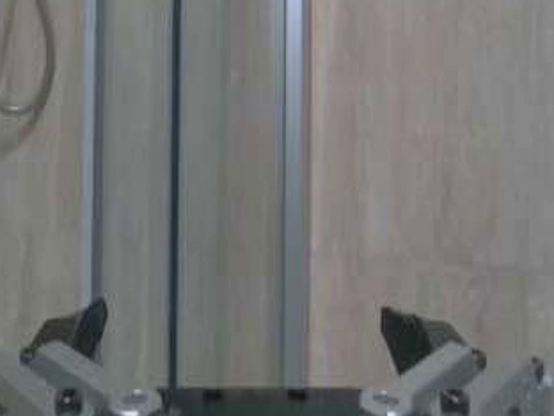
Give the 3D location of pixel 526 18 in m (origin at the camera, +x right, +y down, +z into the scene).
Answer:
(0.288, -0.166, 0.680)

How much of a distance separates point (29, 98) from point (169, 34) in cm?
51.3

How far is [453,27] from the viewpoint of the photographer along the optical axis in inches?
27.53

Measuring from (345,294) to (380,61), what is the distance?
0.222 metres

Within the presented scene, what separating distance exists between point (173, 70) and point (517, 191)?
1.469ft

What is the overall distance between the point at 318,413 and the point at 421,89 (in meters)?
0.608

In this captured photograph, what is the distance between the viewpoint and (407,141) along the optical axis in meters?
0.716

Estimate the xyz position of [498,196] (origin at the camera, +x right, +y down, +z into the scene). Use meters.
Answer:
(0.255, -0.012, 0.693)

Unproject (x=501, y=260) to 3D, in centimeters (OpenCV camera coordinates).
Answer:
(25.7, 4.4, 69.4)

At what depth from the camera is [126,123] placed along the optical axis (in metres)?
0.402

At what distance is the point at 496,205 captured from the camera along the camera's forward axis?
27.31 inches

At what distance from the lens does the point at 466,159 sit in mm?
700

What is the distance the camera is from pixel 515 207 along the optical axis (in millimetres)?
689

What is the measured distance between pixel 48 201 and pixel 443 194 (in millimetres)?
552

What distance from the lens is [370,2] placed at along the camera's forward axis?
28.40 inches

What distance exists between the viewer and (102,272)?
1.263ft

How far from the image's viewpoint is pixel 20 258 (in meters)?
0.848
